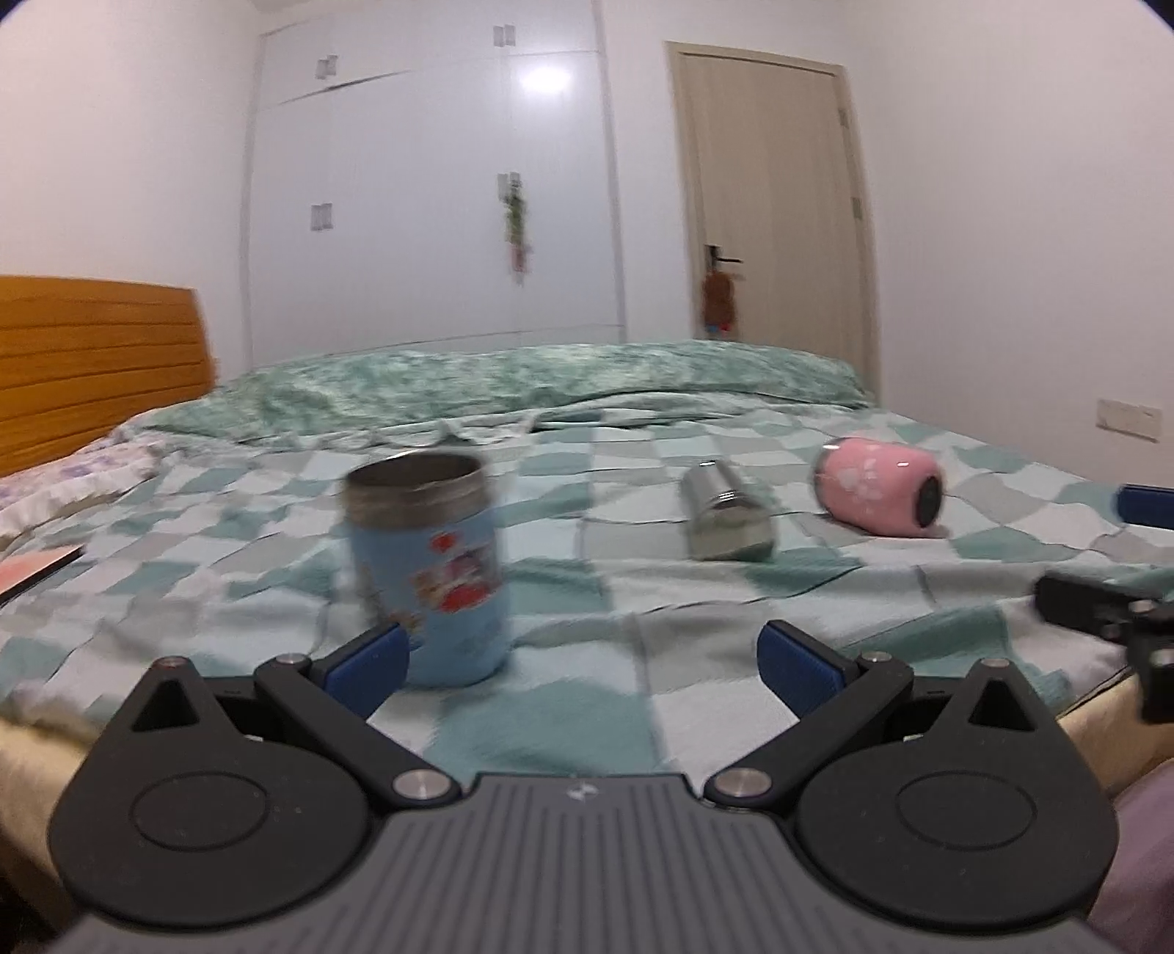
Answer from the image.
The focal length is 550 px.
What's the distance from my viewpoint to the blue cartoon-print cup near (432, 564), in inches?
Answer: 9.6 inches
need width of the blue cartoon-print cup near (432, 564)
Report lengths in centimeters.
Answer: 7.3 centimeters
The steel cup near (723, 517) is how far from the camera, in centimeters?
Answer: 38.7 centimeters
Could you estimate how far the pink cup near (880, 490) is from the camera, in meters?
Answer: 0.415 meters
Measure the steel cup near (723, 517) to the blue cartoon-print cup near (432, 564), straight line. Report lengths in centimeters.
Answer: 22.3 centimeters
